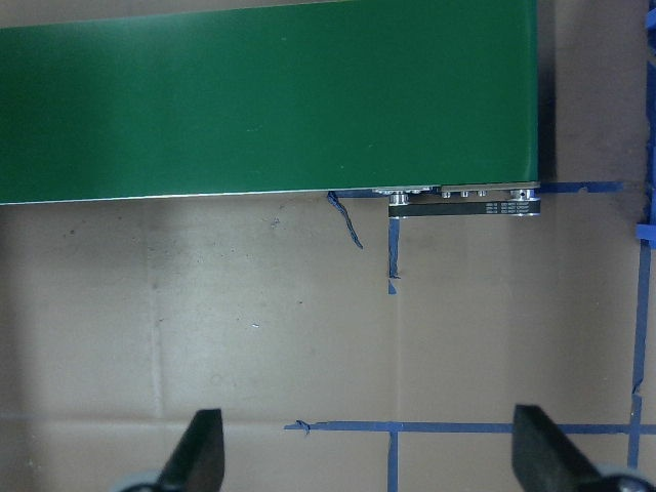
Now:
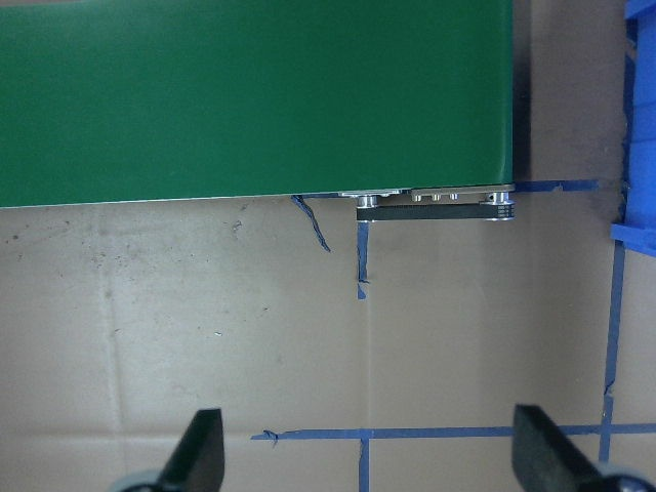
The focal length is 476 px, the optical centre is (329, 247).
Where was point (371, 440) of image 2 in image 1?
[400, 433]
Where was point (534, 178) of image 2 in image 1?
[560, 180]
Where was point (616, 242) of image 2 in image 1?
[642, 241]
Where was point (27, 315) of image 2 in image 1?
[80, 304]
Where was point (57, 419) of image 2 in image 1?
[103, 404]
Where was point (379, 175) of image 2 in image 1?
[409, 172]
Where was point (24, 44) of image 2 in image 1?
[92, 55]
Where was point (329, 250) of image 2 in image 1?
[361, 247]
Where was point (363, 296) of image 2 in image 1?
[393, 292]
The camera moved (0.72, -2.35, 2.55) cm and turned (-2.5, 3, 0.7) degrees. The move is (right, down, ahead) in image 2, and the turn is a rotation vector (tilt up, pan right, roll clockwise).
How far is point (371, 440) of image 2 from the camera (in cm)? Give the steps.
Same point in image 1: (400, 433)
Lens distortion: small
With the camera's turn undone = (400, 433) rotated by (2.5, -3, -0.7) degrees = (376, 408)
Parallax in y = 408 - 440 = -32 px
Pixels from centre = 408 - 247 = 161 px
Depth = (focal length * move down - pixels from centre * move ahead) / parallax = (476 * (-2.35) - 161 * 2.55) / (-32) = (-1118.6 - 410.55) / (-32) = -1529.15 / (-32) = 47.8 cm
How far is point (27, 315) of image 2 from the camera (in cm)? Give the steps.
Same point in image 1: (80, 304)
Lens distortion: small
With the camera's turn undone = (80, 304) rotated by (2.5, -3, -0.7) degrees = (49, 288)
Parallax in y = 288 - 315 = -27 px
Pixels from centre = 288 - 247 = 41 px
Depth = (focal length * move down - pixels from centre * move ahead) / parallax = (476 * (-2.35) - 41 * 2.55) / (-27) = (-1118.6 - 104.55) / (-27) = -1223.15 / (-27) = 45.3 cm
